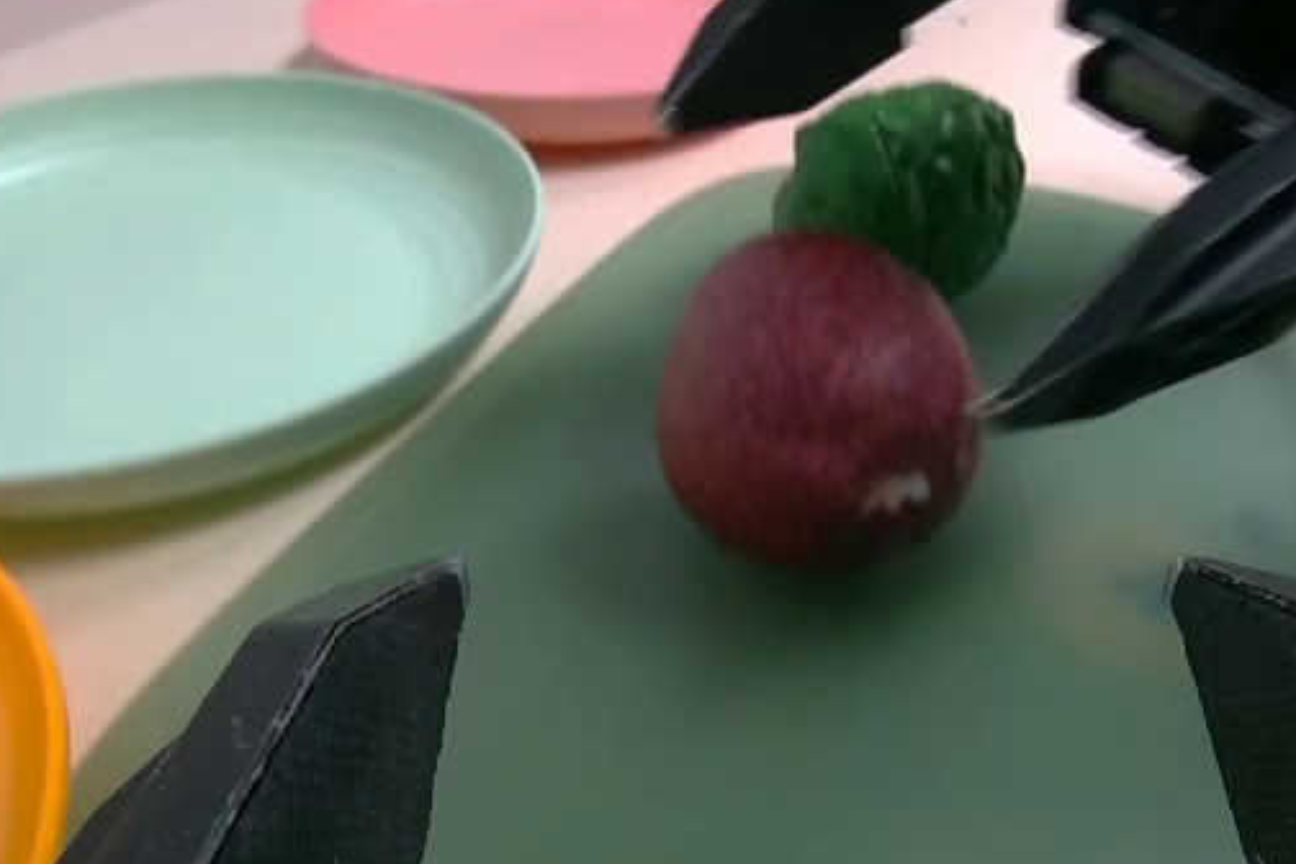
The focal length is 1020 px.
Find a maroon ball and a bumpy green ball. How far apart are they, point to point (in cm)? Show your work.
Maroon ball: pixel (819, 443), depth: about 16.7 cm
Bumpy green ball: pixel (911, 168), depth: about 23.0 cm
Offset in the image plane: about 7.2 cm
Depth offset = 23.0 - 16.7 = 6.3 cm
Total distance = sqrt(offset in the image plane^2 + depth offset^2) = sqrt(7.2^2 + 6.3^2) = 9.6 cm
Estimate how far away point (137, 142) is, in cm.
32.1
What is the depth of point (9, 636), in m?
0.173
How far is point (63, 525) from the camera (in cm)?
21.2
